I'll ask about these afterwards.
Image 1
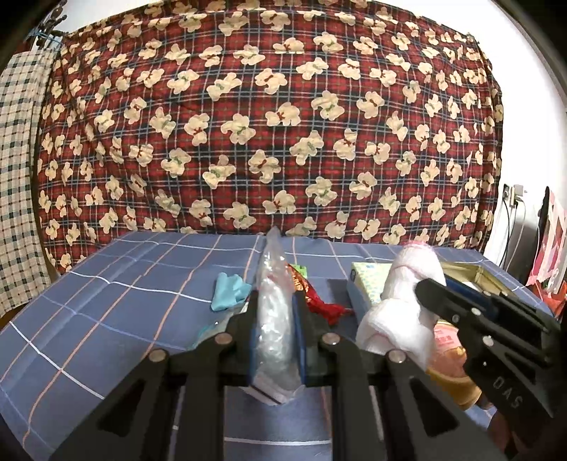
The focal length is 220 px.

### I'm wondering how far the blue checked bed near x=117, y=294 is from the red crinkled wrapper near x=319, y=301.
0.290 m

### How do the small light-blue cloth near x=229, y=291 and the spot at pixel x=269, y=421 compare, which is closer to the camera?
the spot at pixel x=269, y=421

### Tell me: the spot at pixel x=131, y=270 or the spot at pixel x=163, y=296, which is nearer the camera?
the spot at pixel x=163, y=296

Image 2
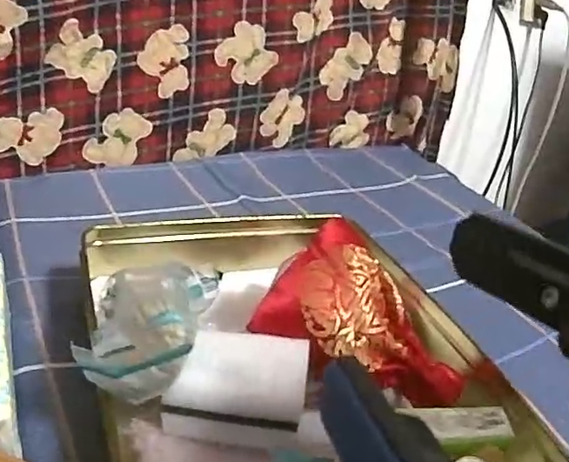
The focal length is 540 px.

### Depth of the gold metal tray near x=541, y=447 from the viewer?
0.225 m

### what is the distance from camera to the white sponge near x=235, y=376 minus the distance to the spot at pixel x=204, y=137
-0.383 m

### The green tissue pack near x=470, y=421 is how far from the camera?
0.219 m

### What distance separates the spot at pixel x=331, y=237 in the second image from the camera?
0.285 m

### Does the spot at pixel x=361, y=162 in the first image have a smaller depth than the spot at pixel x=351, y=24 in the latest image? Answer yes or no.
yes

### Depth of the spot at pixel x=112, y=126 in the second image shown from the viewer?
0.529 m

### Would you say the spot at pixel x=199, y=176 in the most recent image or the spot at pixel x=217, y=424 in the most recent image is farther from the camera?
the spot at pixel x=199, y=176 in the most recent image

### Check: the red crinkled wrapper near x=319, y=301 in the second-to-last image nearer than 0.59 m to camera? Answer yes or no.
yes

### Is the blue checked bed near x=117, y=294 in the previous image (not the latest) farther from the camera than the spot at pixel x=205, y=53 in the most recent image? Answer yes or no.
no

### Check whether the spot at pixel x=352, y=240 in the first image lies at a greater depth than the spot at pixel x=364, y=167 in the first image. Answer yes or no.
yes

